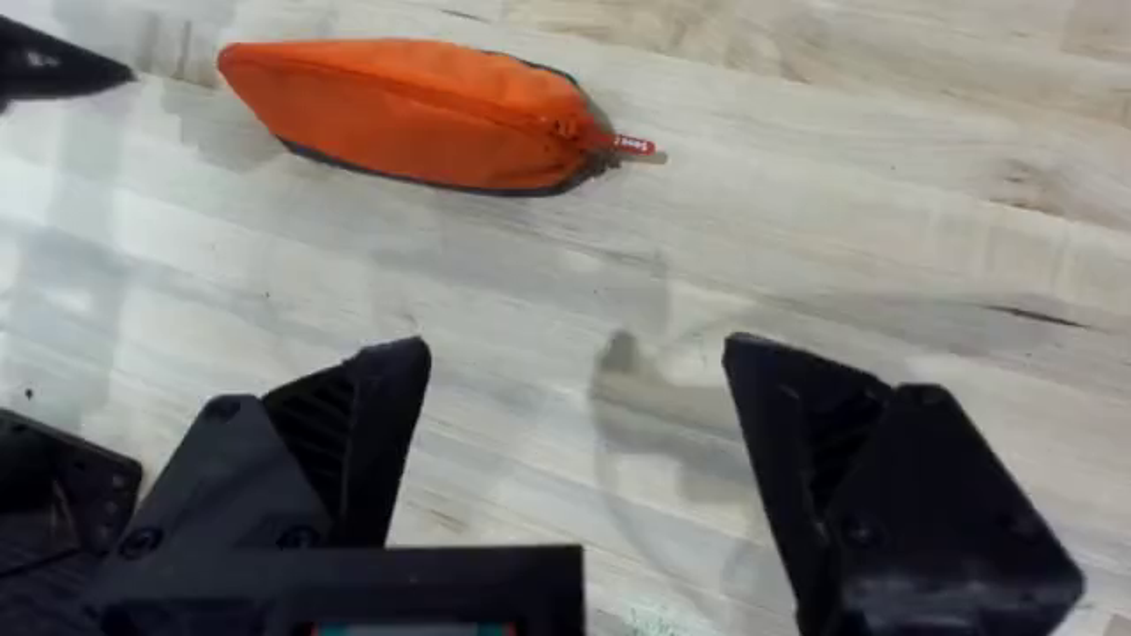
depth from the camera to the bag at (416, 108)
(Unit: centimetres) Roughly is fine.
The bag at (416, 108) sits about 35 centimetres away.
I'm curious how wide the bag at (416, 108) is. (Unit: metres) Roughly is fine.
It's about 0.09 metres across.
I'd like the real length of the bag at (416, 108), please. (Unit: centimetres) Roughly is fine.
close to 24 centimetres
